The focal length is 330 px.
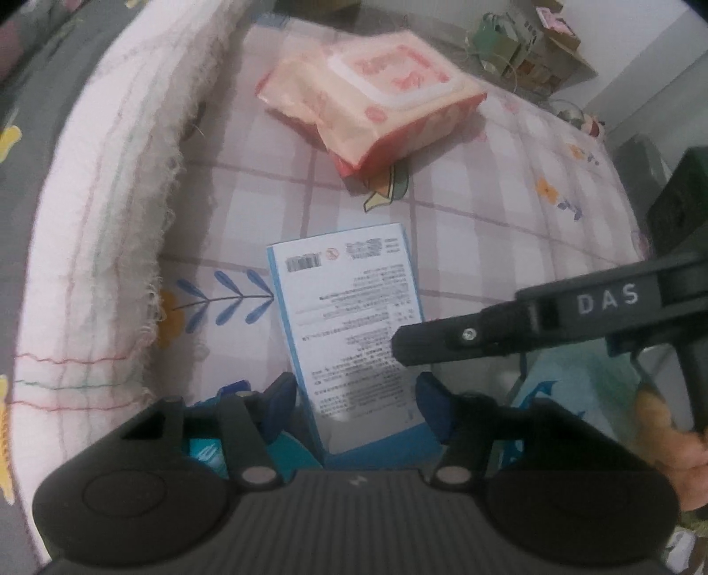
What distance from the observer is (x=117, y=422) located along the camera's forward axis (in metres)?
0.109

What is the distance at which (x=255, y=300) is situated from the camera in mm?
192

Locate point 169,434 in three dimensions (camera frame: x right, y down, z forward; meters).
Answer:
(-0.050, 0.035, 0.070)

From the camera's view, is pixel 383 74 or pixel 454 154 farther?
pixel 454 154

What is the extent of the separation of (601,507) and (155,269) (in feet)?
0.618

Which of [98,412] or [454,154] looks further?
[454,154]

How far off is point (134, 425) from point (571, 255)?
36.2 centimetres

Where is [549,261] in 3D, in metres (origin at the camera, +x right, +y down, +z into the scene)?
(0.179, -0.037, 0.273)

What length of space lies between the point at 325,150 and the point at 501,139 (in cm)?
20.3

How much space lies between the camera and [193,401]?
0.539ft

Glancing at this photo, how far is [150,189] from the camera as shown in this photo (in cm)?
13.9

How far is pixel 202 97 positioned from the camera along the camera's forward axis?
18.2cm

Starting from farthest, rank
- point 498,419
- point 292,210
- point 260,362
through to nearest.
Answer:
point 292,210, point 260,362, point 498,419

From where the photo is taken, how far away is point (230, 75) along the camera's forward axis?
22.5cm

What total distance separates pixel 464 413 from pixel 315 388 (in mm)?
75

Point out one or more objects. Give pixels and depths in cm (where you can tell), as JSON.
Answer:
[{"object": "checked bed sheet", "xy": [465, 212], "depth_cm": 25.8}, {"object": "blue-and-white printed pack", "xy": [354, 327], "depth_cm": 15.2}, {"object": "light-blue cloth", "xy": [575, 385]}]

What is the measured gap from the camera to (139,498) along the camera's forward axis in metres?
0.044

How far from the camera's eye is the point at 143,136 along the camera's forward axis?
0.137 meters
